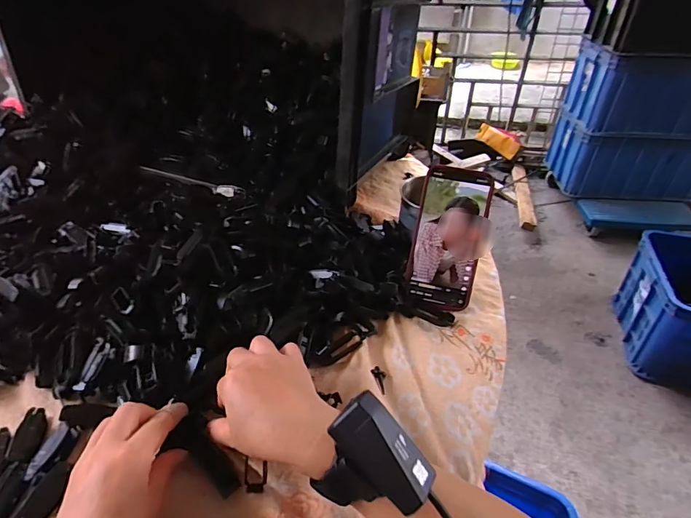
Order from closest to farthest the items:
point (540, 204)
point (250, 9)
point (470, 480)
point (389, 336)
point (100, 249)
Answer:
point (470, 480) < point (389, 336) < point (100, 249) < point (250, 9) < point (540, 204)

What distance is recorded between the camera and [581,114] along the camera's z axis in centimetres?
196.8

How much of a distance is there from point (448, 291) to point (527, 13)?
2.360 meters

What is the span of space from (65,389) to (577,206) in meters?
2.304

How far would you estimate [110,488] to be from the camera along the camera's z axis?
0.905 ft

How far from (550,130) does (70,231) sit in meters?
2.679

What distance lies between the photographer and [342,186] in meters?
0.542

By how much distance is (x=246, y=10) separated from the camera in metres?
0.810

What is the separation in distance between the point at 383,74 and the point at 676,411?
1.532m

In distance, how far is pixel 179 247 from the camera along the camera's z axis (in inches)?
17.32

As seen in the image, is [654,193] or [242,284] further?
[654,193]

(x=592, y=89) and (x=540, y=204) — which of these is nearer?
(x=592, y=89)

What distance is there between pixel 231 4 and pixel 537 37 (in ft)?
6.983

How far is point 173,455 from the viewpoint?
0.342m

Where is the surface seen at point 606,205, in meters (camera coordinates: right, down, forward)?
(1.274, -0.261, 2.063)

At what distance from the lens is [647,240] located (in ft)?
5.024

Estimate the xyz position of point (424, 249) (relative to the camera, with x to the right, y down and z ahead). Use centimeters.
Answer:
(9.3, -1.1, 50.0)

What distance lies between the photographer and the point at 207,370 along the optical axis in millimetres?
396

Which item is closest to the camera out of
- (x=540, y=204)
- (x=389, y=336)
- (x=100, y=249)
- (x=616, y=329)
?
(x=389, y=336)

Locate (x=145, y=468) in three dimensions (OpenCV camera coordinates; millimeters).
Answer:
(-139, 146, 294)

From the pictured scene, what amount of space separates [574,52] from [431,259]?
7.462 ft

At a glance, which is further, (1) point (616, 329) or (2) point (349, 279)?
(1) point (616, 329)

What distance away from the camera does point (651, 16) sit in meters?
1.486
